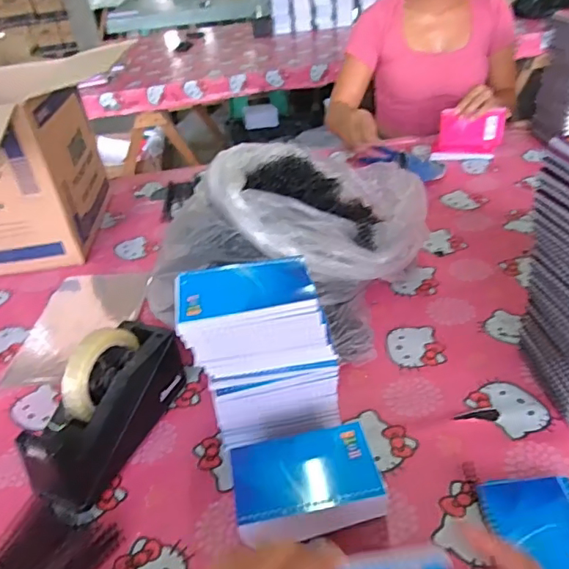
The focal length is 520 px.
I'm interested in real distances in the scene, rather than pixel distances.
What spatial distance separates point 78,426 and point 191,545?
166mm

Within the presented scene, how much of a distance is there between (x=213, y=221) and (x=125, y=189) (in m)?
0.643

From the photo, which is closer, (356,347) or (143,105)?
(356,347)

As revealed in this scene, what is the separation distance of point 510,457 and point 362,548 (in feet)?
0.616

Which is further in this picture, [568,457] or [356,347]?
[356,347]

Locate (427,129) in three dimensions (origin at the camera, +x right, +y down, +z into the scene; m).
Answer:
(0.395, -0.427, 1.432)

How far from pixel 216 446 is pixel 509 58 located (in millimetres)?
1258

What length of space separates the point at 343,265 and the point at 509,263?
0.330m

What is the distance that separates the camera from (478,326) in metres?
0.721

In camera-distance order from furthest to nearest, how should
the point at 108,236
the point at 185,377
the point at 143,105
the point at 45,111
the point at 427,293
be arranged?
the point at 143,105, the point at 108,236, the point at 45,111, the point at 427,293, the point at 185,377

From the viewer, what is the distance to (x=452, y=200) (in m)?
1.024

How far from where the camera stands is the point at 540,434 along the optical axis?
56.8 cm

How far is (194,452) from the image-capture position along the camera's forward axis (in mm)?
596

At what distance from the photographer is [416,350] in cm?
69.1

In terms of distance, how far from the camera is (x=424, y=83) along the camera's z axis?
4.482ft

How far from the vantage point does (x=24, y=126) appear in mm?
808

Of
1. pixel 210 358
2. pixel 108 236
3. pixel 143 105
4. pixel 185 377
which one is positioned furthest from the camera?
pixel 143 105

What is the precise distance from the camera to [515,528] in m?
0.473

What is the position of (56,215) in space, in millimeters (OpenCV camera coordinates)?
(-394, -120, 900)

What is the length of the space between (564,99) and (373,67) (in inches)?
18.97

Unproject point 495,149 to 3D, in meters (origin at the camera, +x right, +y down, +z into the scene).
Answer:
(0.482, -0.307, 1.187)

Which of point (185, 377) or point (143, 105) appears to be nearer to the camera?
point (185, 377)

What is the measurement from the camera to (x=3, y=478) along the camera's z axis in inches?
23.51
